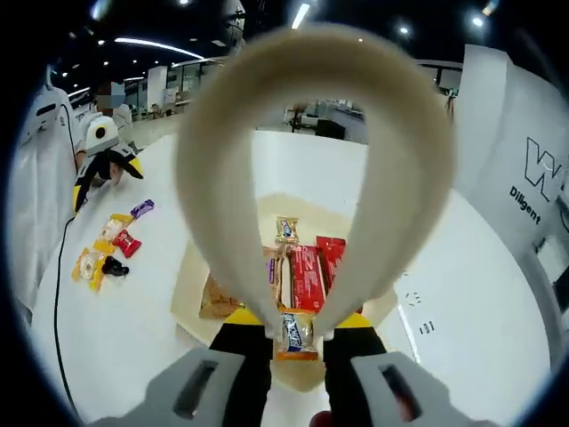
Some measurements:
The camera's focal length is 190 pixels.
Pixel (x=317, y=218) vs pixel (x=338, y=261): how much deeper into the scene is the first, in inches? 2.2 inches more distance.
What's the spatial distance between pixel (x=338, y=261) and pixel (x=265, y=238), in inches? The distance is about 3.4 inches.
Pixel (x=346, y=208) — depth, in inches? Maybe 12.0 inches.
